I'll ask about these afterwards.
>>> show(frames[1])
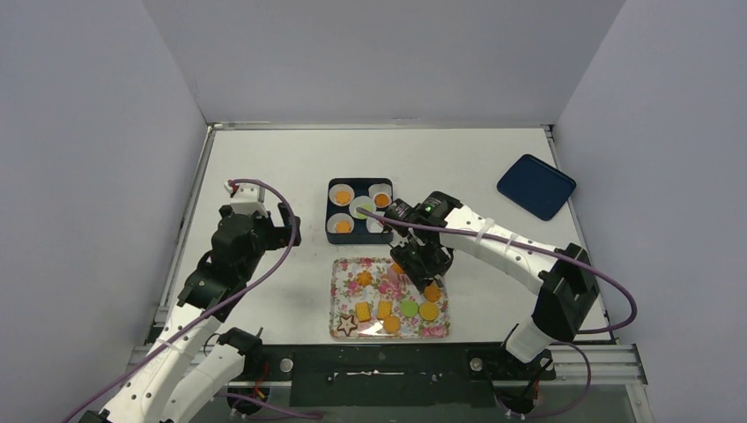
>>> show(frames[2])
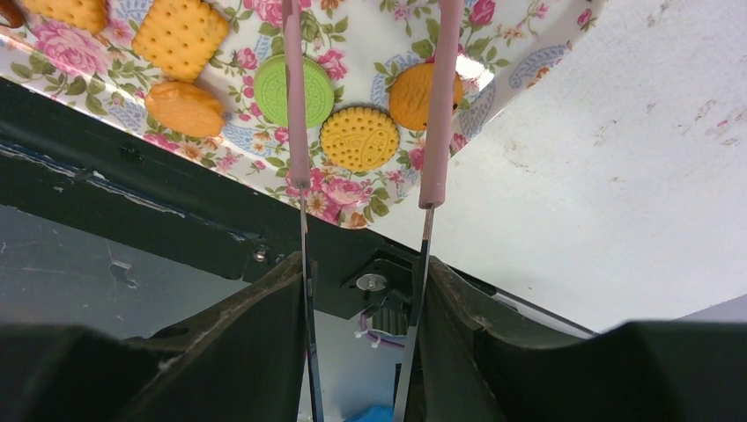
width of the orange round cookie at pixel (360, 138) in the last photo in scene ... 5 centimetres
